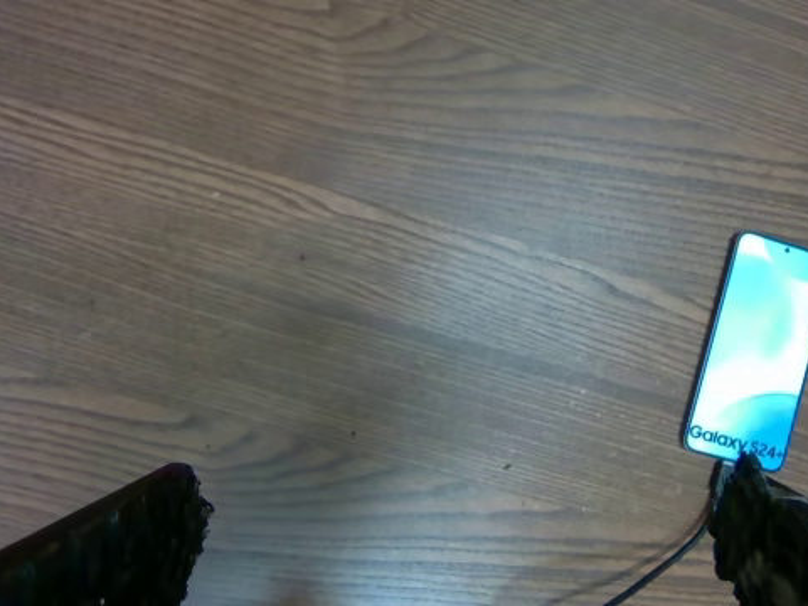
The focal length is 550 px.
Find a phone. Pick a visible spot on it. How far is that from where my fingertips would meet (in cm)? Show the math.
Where the fingertips would meet: pixel (464, 497), depth ~ 9.5 cm
Phone: pixel (776, 285), depth ~ 38.0 cm
Forward = object depth - fingertip depth = 38.0 - 9.5 = 28.5 cm
Right of the fingertips ~ 21.6 cm
Down from the fingertips ~ -4.7 cm
Distance = sqrt(forward**2 + right**2 + down**2) = sqrt(28.5**2 + 21.6**2 + (-4.7)**2) = 36.1 cm
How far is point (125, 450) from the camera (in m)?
0.340
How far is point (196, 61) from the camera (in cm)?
34.9
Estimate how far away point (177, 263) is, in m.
0.345
